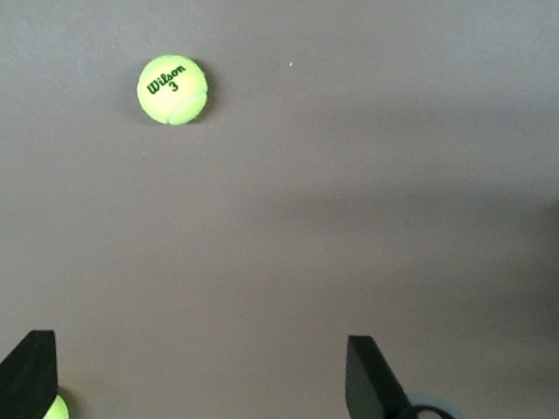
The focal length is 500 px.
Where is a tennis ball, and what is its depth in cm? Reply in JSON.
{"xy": [171, 88], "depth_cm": 46.3}
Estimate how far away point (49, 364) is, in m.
0.15
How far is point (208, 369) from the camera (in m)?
0.59
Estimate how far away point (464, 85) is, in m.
0.51
